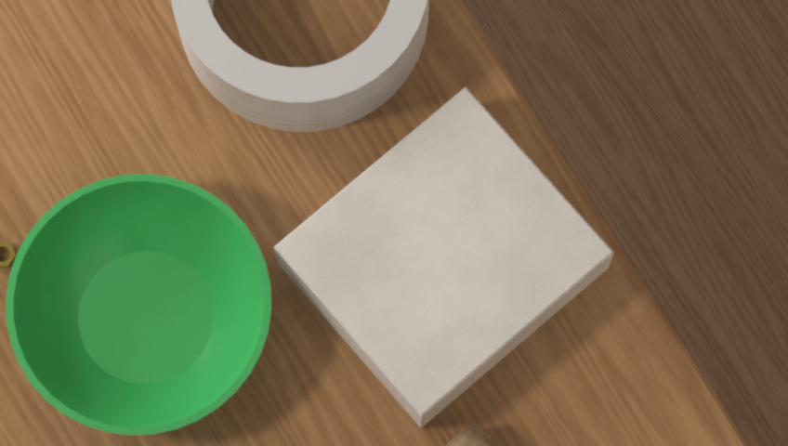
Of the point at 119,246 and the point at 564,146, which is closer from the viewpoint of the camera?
the point at 119,246

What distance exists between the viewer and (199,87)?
45.80 inches

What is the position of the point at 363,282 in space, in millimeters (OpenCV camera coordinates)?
(-12, 23, 1111)

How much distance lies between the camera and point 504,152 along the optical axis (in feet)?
3.682

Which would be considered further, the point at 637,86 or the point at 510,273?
the point at 637,86

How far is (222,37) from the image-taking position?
1.118 metres

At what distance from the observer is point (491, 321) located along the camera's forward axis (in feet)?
3.634

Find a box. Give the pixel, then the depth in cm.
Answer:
(443, 256), 111.3 cm

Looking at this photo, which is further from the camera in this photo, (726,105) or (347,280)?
(726,105)

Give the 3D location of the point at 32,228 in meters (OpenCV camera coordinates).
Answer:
(-0.149, 0.002, 1.151)

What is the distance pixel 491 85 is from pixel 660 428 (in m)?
0.159

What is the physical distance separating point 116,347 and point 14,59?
0.131m

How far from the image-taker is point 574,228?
3.660ft

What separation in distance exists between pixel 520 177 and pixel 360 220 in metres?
0.067

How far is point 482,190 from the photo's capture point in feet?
3.671

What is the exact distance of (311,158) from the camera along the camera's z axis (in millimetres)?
1157

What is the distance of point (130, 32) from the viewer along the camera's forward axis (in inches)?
46.00

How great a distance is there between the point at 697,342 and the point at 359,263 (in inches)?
35.14
